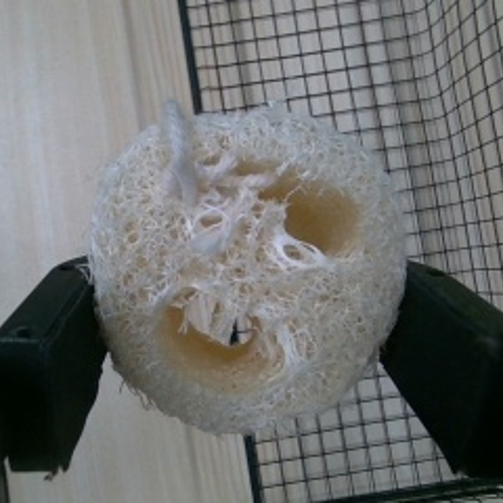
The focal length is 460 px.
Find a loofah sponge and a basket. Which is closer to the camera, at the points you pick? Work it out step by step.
Loofah sponge: at (246, 256), depth ~ 6.9 cm
Basket: at (409, 70), depth ~ 27.0 cm
Depths: 6.9 < 27.0
Closer to the camera: loofah sponge
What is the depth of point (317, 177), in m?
0.07
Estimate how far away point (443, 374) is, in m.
0.07
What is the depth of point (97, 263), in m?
0.07
